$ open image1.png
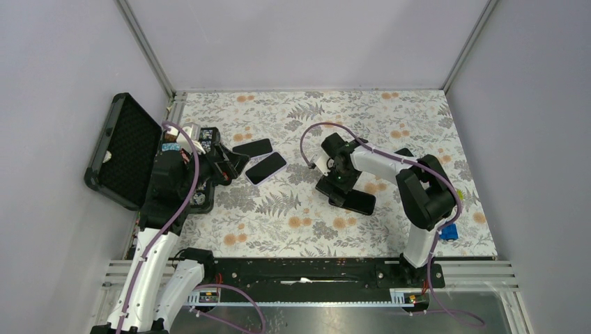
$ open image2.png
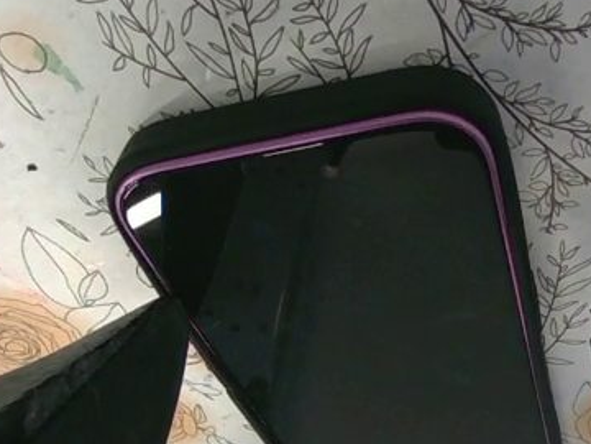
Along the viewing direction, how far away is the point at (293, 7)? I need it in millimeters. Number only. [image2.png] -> 120
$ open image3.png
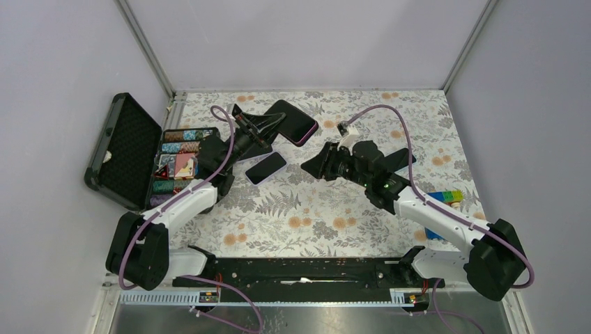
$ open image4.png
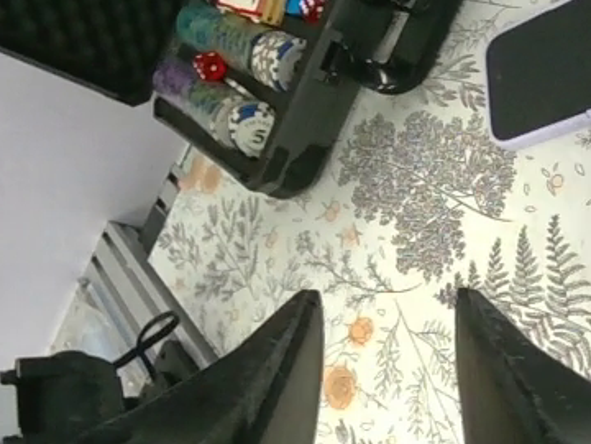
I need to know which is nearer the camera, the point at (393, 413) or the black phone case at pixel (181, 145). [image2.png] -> black phone case at pixel (181, 145)
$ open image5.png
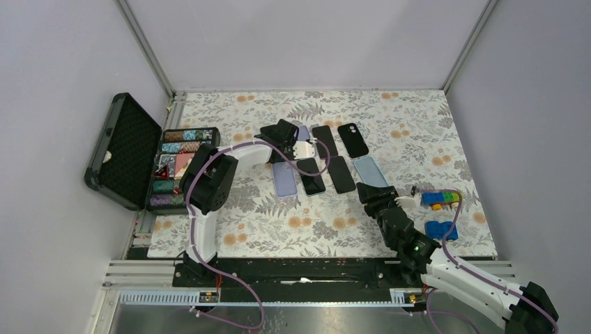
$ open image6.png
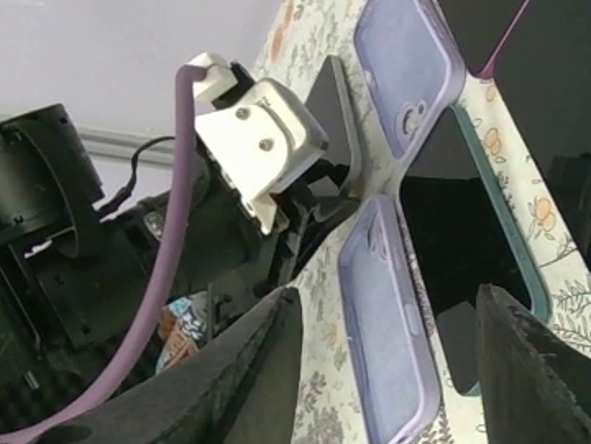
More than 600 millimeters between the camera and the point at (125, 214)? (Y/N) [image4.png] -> Y.
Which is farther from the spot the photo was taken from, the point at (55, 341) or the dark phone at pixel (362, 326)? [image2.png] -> point at (55, 341)
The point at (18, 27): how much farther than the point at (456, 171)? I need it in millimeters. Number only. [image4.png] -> 178
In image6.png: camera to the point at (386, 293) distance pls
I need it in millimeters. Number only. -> 433
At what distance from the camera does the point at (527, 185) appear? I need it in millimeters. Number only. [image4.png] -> 383
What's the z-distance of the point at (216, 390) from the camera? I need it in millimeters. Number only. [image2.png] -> 196
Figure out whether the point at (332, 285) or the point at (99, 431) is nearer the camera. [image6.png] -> point at (99, 431)
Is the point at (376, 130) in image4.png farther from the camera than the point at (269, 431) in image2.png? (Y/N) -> Y.
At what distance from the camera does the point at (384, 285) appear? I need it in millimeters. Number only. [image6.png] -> 438
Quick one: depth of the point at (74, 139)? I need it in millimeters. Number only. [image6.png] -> 374
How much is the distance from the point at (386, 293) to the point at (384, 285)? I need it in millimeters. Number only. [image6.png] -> 6
